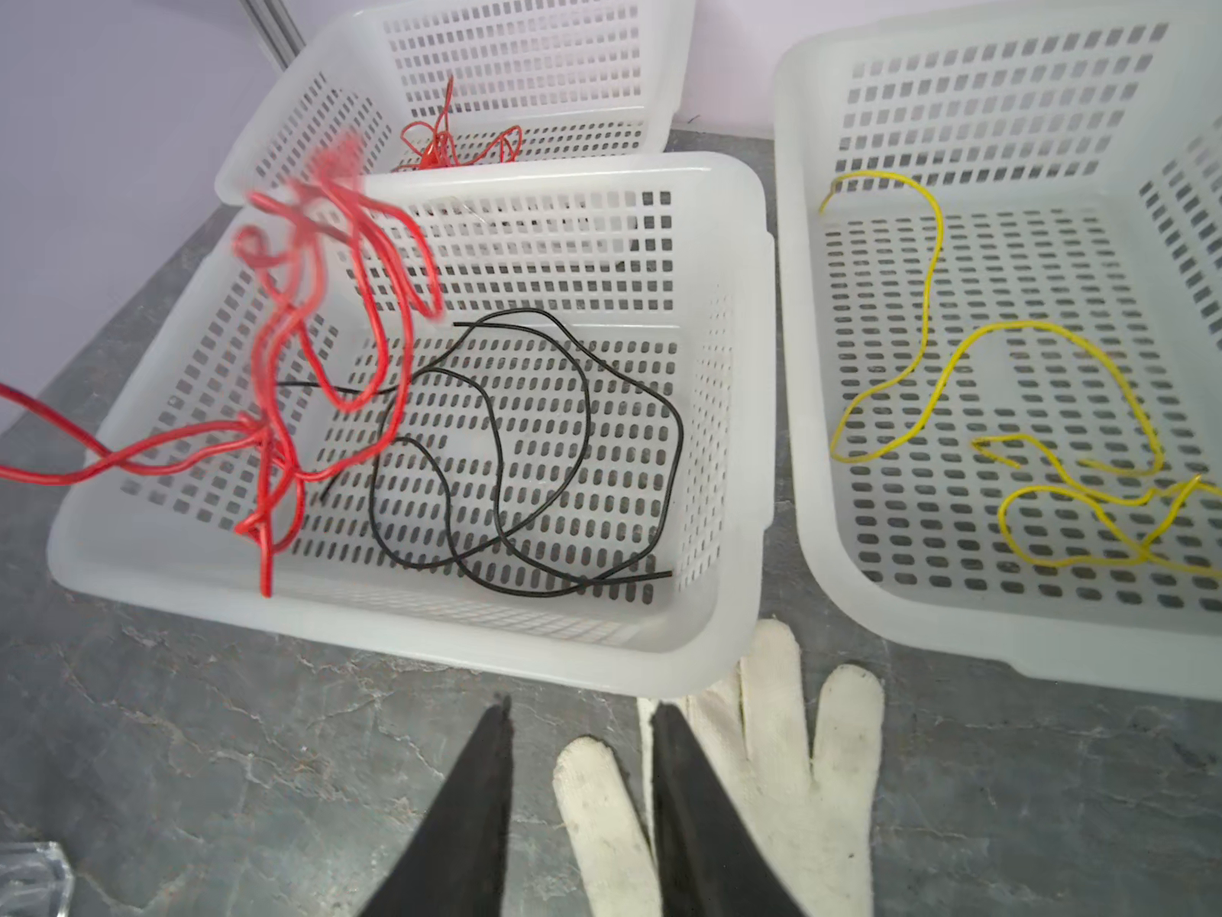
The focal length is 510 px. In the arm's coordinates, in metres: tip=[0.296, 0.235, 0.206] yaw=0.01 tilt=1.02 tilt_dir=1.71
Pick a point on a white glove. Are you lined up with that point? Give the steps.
White glove: at (803, 800)
Spot straight below the gripper: (655, 757)
Error right in the picture ≈ 0.065 m
Error up in the picture ≈ -0.016 m
Picture right, in the arm's axes = (cos(yaw), sin(yaw)) = (cos(0.01), sin(0.01)) = (1.000, 0.010)
Picture up, in the arm's axes = (-sin(yaw), cos(yaw)) = (-0.010, 1.000)
Move = error right × picture right + error up × picture up = 0.065 × (1.000, 0.010) + (-0.016) × (-0.010, 1.000) = (0.065, -0.015) m
New position = tip + move = (0.296, 0.235) + (0.065, -0.015) = (0.361, 0.220) m
Length of the move = √(0.065² + (-0.015)²) = 0.067 m
Lined up (within 0.02 m)? 0.067 ≥ 0.02, so no
